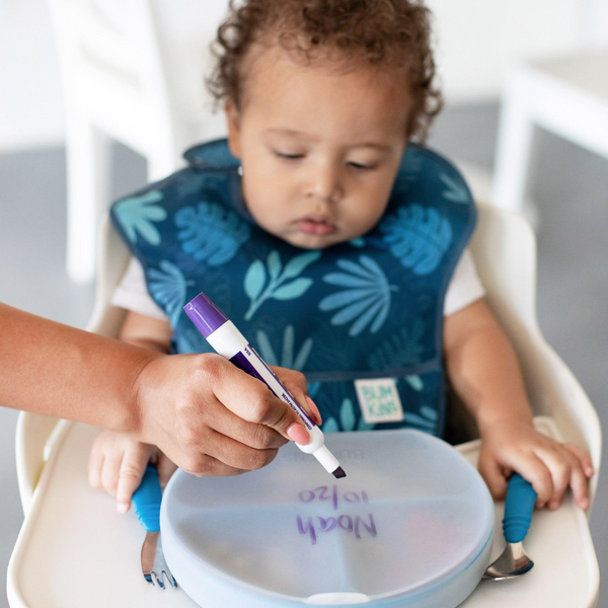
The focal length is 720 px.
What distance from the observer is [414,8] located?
38.8 inches

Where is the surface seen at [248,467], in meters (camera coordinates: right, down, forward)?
(-0.04, 0.13, 0.56)

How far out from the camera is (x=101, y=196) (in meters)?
1.90

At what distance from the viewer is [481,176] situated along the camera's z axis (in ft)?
8.10

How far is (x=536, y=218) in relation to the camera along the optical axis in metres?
2.24

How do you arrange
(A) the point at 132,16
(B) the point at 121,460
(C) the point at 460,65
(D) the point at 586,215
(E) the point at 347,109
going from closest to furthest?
(B) the point at 121,460, (E) the point at 347,109, (A) the point at 132,16, (D) the point at 586,215, (C) the point at 460,65

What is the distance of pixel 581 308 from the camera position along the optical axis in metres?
1.92

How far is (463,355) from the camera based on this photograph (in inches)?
36.1

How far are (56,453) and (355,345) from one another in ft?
1.21

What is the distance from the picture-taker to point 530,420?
31.4 inches

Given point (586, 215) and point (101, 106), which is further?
point (586, 215)

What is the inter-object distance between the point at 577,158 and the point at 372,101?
2.13 metres

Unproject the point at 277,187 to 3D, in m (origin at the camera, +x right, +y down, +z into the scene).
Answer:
(-0.03, -0.14, 0.89)

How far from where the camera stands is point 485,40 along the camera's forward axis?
124 inches

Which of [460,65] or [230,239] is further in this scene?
[460,65]

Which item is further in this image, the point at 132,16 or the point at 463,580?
the point at 132,16

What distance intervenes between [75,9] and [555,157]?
1.83 metres

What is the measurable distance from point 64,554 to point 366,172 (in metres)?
0.55

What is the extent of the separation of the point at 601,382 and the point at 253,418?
1.36 m

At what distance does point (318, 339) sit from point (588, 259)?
4.82ft

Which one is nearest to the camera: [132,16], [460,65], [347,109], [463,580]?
[463,580]

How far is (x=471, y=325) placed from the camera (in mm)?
938

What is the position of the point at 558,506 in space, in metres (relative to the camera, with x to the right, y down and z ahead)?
(0.24, 0.19, 0.69)
